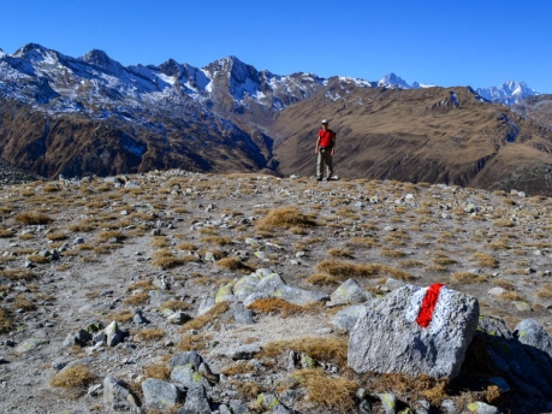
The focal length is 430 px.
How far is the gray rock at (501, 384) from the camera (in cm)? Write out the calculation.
Edge pixels: (491, 377), (509, 390)
Actual size ≈ 38.6 cm
Apparent size = √((509 - 491)² + (390 - 377)²) = 22 px
Depth = focal length · actual size / apparent size = 430 · 38.6 / 22 = 754.5 cm
